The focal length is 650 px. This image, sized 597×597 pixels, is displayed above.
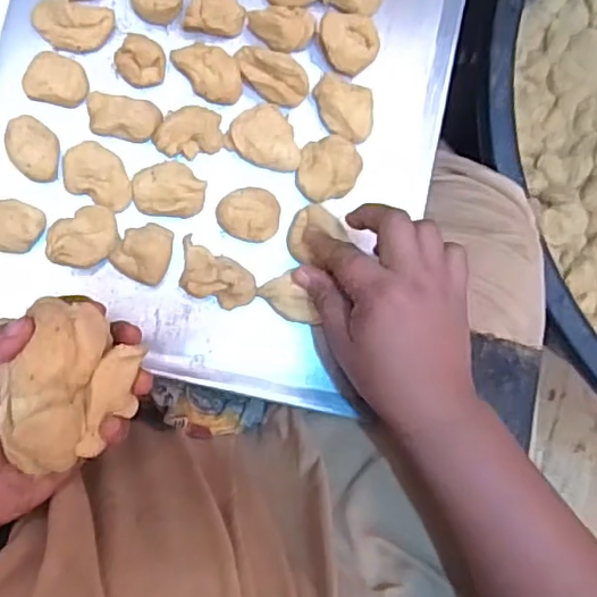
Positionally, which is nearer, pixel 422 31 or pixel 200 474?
pixel 200 474

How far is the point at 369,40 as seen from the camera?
0.449 meters

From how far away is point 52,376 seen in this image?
313 mm

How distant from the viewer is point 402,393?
394 millimetres

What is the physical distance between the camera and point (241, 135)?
0.435 meters

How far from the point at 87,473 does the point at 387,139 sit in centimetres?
30.8

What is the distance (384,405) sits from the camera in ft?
1.322

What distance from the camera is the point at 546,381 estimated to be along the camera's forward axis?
88.0 cm

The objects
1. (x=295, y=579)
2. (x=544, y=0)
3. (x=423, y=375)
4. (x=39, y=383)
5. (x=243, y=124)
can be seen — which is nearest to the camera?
(x=39, y=383)

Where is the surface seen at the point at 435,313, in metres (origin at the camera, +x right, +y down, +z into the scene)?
(0.076, 0.008, 0.397)

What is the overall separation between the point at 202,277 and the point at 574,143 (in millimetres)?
613

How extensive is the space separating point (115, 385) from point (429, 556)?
233mm

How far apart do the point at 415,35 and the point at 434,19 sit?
0.058ft

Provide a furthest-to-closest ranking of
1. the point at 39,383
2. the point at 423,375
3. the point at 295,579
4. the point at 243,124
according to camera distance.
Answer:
the point at 243,124, the point at 423,375, the point at 295,579, the point at 39,383

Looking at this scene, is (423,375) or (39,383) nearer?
(39,383)

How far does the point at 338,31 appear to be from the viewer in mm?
435

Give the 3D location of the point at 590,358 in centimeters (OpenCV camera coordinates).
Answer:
(23.9, 4.7, 60.0)

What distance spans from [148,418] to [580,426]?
0.594 metres

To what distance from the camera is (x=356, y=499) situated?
44.2cm

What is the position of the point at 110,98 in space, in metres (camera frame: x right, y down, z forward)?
(-0.126, -0.134, 0.411)

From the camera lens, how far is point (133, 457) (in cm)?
45.1

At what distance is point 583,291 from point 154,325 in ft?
1.828

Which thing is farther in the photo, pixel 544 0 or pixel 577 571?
pixel 544 0
